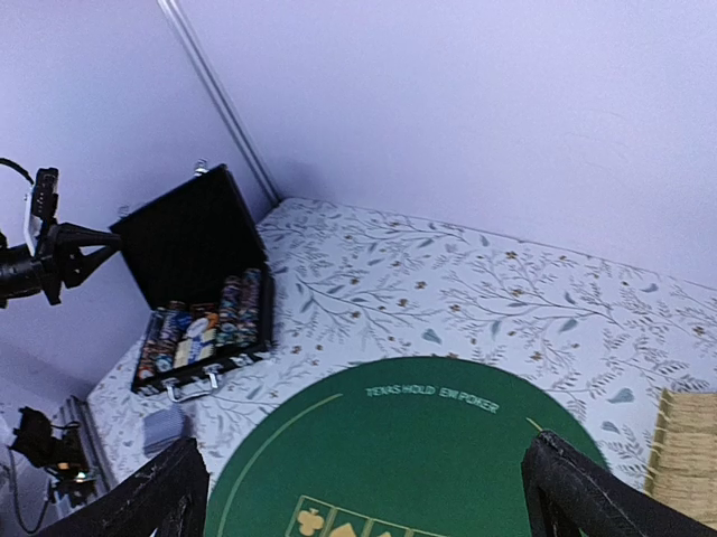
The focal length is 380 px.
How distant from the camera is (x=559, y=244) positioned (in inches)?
20.17

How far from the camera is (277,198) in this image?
3.220 ft

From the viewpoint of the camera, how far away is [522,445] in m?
0.34

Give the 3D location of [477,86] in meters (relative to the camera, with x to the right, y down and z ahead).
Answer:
(0.147, -0.225, 0.426)

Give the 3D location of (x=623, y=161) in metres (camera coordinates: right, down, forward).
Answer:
(0.305, -0.122, 0.359)

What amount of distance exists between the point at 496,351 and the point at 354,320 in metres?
0.22

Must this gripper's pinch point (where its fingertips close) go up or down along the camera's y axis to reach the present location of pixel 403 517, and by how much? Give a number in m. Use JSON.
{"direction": "down", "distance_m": 0.205}

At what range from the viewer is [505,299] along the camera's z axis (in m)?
0.49

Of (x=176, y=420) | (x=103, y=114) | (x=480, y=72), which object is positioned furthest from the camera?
(x=103, y=114)

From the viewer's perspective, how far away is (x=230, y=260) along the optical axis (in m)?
0.71

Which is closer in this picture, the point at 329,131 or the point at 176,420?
the point at 176,420

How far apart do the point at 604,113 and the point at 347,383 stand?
455mm

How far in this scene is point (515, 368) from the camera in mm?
414

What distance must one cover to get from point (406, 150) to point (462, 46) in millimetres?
213

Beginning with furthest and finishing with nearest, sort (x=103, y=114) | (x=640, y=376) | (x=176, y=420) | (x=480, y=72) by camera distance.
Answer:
(x=103, y=114), (x=176, y=420), (x=480, y=72), (x=640, y=376)

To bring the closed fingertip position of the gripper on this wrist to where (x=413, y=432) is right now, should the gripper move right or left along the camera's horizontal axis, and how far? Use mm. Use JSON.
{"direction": "right", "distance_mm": 59}

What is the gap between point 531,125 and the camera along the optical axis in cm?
41.7

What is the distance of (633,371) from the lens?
34.4 cm

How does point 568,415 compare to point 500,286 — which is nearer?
point 568,415

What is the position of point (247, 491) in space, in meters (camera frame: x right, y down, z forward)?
(-0.143, 0.284, 0.410)

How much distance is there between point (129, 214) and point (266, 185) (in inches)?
14.82

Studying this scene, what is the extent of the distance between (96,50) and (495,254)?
33.99 inches

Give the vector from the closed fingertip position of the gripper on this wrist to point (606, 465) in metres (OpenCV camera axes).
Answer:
(0.244, 0.146, 0.196)

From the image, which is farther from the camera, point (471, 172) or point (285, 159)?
point (285, 159)

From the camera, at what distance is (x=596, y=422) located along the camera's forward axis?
326 millimetres

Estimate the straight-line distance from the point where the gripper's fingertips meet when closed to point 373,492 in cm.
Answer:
33.2

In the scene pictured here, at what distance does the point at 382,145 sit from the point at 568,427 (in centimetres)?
50.2
